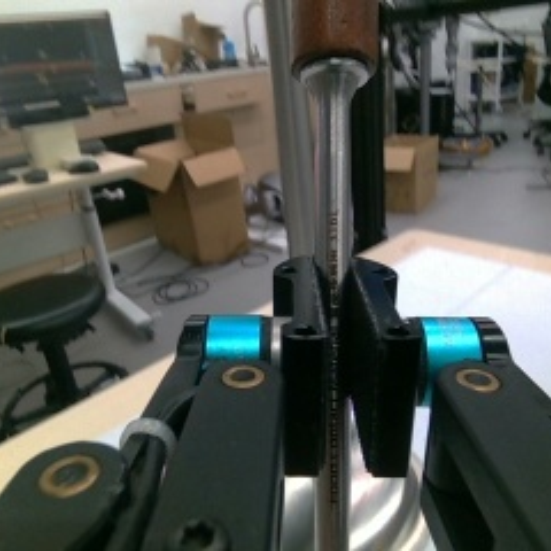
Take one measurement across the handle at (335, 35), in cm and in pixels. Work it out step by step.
Actual size ≈ 2.0 cm
Endpoints: (292, 35), (377, 35)
Size in the image = 377 - 292 = 85 px
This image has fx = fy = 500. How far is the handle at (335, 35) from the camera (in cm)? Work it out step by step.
Distance from the camera = focal length * actual size / size in the image = 500 * 2.0 / 85 = 11.8 cm
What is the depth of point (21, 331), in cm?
109.7
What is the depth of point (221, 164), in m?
2.28
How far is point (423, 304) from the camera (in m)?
0.59
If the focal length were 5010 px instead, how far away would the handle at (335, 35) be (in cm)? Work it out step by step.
Distance from the camera = focal length * actual size / size in the image = 5010 * 2.0 / 85 = 117.9 cm
